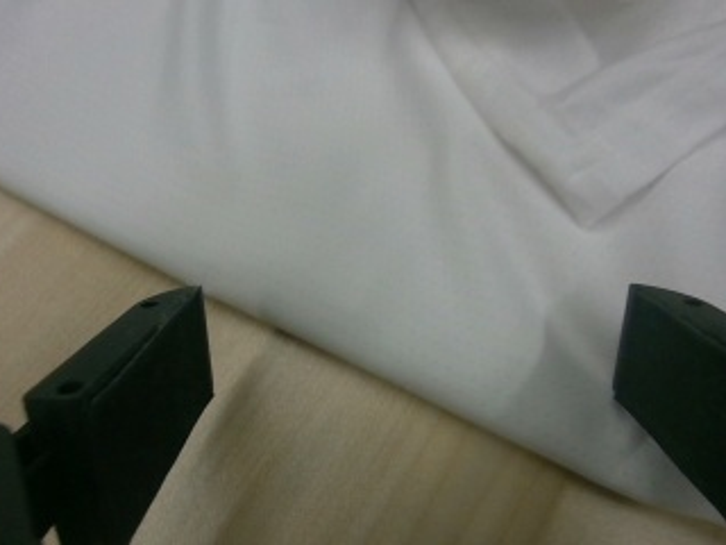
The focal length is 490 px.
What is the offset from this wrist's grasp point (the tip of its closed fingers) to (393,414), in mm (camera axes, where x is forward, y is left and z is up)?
(1, 5, -26)

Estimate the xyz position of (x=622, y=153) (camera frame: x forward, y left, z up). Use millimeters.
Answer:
(142, -76, 35)

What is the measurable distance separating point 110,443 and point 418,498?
0.07 m

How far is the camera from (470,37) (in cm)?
16.6

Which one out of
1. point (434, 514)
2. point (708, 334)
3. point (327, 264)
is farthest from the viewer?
point (327, 264)

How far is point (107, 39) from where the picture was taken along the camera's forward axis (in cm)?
17.0

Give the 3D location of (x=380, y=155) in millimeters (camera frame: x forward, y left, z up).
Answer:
(144, -5, 34)

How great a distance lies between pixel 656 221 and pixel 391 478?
0.324 feet

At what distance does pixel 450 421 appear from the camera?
11.5 centimetres

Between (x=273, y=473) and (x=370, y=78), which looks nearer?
(x=273, y=473)

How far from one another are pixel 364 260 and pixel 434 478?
5.5 centimetres

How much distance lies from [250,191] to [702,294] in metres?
0.12

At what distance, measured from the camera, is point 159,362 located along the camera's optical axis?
2.99 inches

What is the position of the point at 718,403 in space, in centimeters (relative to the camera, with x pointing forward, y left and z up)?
(7.1, -5.2, -1.9)

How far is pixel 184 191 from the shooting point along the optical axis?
140 mm

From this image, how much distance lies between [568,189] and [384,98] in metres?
0.06

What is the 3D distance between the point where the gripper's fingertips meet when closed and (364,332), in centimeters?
1.5

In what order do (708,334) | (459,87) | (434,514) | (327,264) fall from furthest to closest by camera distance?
1. (459,87)
2. (327,264)
3. (434,514)
4. (708,334)

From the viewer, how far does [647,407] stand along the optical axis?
3.38 inches

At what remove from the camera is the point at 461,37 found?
0.17m

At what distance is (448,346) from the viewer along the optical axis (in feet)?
0.39

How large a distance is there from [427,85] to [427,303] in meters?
0.07

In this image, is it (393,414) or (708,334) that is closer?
(708,334)

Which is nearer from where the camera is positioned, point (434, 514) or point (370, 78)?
point (434, 514)

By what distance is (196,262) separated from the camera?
130 mm

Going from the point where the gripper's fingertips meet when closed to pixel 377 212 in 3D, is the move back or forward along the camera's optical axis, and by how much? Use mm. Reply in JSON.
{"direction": "forward", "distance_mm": 22}

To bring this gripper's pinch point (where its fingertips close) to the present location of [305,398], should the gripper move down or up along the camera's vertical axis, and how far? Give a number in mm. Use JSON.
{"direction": "down", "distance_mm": 22}
